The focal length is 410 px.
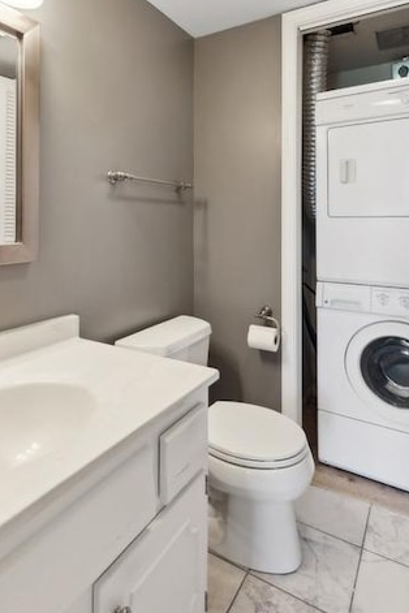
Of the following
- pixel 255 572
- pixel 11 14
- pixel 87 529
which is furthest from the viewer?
pixel 255 572

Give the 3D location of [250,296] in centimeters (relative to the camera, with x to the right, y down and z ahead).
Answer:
(23, -10, 214)

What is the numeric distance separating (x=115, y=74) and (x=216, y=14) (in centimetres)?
70

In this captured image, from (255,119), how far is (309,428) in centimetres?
174

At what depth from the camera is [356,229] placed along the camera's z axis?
6.23 feet

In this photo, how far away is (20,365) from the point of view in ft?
3.92

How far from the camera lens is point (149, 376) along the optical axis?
43.6 inches

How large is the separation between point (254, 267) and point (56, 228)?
105 cm

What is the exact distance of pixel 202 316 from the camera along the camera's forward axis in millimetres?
2278

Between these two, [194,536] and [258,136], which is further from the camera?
[258,136]

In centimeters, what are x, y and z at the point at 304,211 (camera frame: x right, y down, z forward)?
(53, -55, 217)

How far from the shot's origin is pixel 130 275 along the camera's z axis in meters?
1.76

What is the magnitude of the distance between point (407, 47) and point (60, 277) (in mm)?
2393

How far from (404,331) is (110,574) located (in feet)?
4.94

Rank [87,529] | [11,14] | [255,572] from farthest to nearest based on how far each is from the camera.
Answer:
[255,572]
[11,14]
[87,529]

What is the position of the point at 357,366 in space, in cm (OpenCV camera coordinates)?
(70, 22, 203)

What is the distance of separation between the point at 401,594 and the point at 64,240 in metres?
1.63

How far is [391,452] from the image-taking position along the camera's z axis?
204 centimetres

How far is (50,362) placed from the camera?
122 cm

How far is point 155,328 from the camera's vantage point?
184cm

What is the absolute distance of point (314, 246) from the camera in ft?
7.81

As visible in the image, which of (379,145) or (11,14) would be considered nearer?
(11,14)
